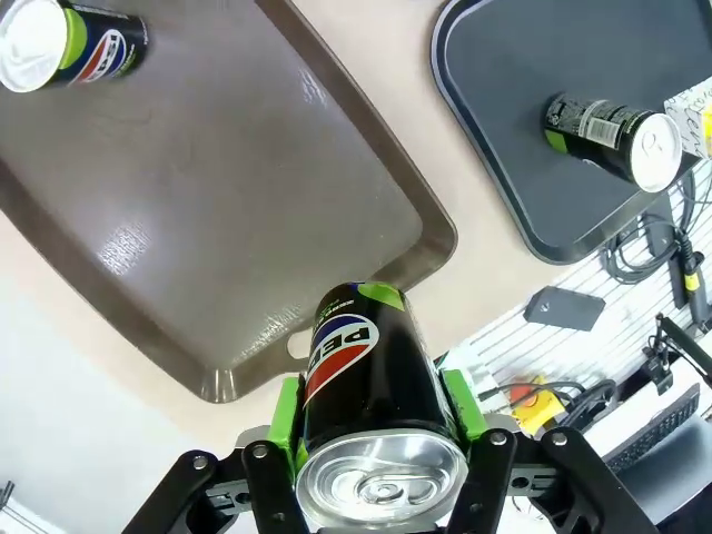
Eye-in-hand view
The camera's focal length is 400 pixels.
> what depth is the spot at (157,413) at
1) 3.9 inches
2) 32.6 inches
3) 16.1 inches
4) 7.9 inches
3) 16.1 inches
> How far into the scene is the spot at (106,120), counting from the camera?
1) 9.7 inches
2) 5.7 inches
1) 9.7 inches
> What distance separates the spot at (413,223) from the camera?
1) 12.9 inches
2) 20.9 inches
1) 12.9 inches
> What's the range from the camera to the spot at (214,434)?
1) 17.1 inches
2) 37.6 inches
1) 17.1 inches
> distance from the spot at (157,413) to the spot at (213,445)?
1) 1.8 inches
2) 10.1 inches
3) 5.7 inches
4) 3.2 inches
4) 3.2 inches
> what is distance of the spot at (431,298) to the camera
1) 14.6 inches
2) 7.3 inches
1) 14.6 inches
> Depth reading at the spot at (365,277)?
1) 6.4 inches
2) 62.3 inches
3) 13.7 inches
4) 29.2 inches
3) 13.7 inches
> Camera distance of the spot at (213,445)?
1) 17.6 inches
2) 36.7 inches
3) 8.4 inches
1) 17.6 inches
